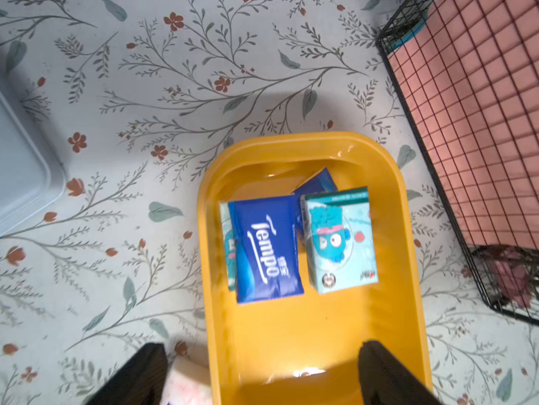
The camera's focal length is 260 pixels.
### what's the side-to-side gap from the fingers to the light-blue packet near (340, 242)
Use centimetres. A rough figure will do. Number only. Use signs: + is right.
6

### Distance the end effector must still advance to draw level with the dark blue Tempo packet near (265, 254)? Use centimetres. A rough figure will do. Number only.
9

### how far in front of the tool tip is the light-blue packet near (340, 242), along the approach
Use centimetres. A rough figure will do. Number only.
10

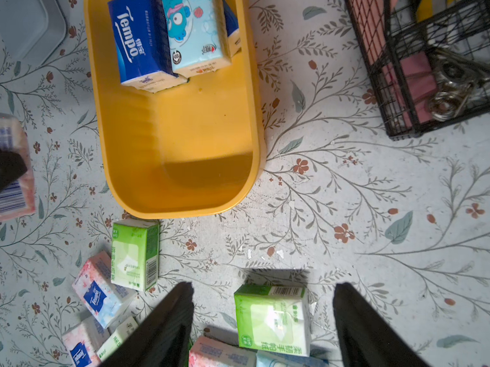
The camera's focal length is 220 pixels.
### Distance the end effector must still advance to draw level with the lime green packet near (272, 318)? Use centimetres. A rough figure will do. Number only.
7

